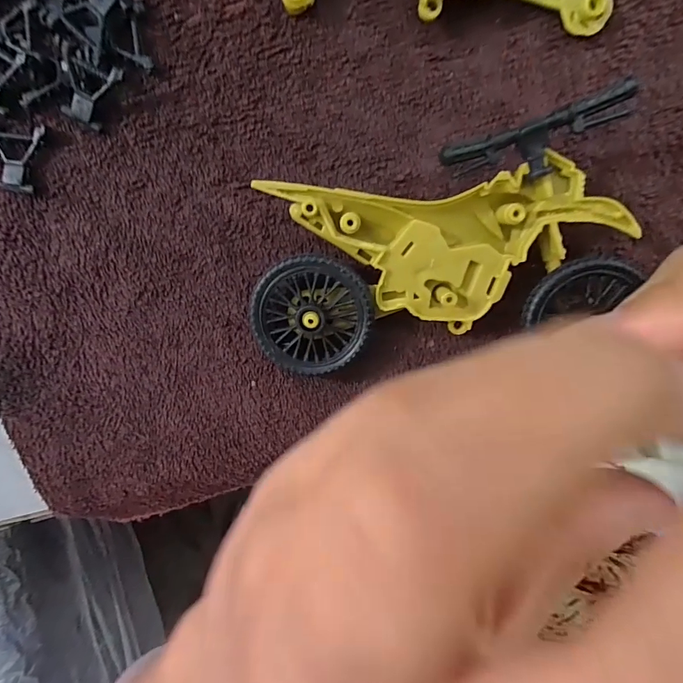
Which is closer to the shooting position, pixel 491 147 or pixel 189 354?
pixel 491 147

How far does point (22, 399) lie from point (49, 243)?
2.12 inches

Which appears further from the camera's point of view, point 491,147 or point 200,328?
point 200,328

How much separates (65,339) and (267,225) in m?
0.08

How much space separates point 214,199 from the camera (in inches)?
5.21

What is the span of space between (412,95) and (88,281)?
4.68 inches

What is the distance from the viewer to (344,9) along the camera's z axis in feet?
0.40

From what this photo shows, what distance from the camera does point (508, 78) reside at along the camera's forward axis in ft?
0.42

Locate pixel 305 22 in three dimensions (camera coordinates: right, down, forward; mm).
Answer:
(-11, -96, 123)

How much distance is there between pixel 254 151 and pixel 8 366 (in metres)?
0.11

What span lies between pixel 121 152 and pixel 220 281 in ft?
0.16

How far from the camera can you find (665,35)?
12.6cm

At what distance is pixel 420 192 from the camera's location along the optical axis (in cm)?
13.4

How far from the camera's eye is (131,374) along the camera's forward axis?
0.463 feet

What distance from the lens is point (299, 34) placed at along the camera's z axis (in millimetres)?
124

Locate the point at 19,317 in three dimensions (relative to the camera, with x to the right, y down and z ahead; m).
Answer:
(-0.106, -0.008, 0.135)

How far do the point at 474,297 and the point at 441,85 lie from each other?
2.58 inches

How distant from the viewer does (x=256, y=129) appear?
0.13 metres

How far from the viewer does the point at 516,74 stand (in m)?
0.13

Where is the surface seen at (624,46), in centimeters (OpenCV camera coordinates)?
(8.5, -8.9, 12.6)
